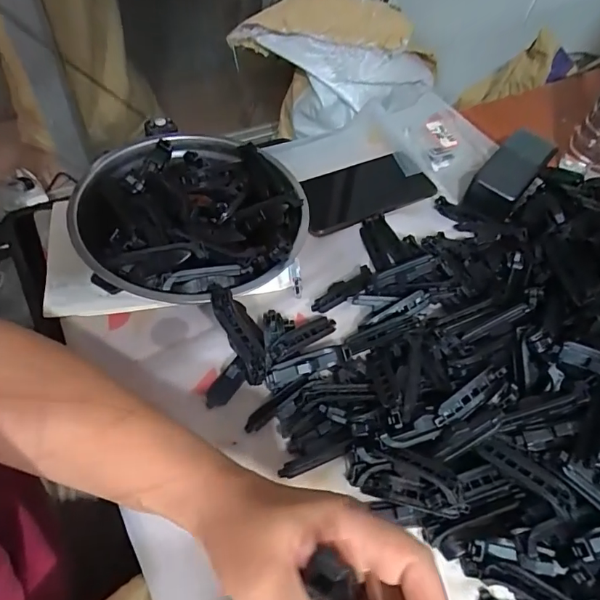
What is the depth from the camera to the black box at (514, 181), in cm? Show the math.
Edge pixels: (538, 135), (478, 213)
True size across the view: about 11.4 cm
Size in the image = sqrt((538 - 478)^2 + (213 - 135)^2) = 98 px
Focal length: about 460 px
Distance from the camera = focal length * true size / size in the image = 460 * 11.4 / 98 = 53.5 cm
